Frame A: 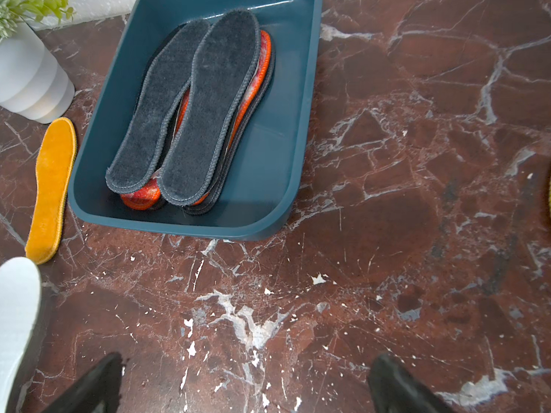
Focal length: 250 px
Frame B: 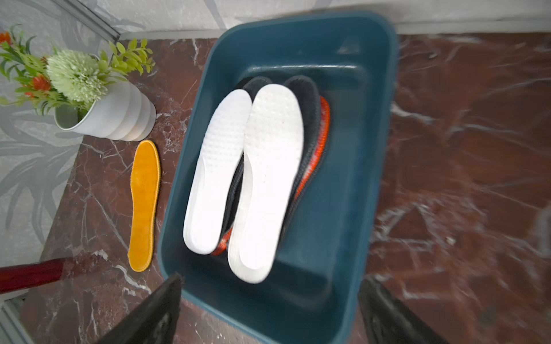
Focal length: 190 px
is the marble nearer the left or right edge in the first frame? right
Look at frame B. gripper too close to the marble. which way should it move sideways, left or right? left
